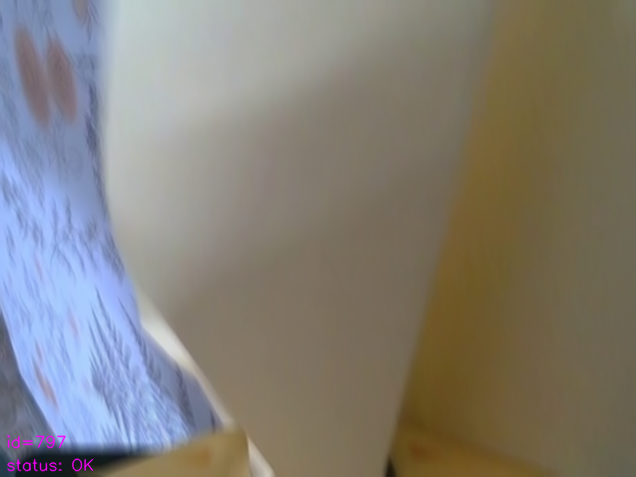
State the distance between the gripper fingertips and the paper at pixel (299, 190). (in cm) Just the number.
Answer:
4.5
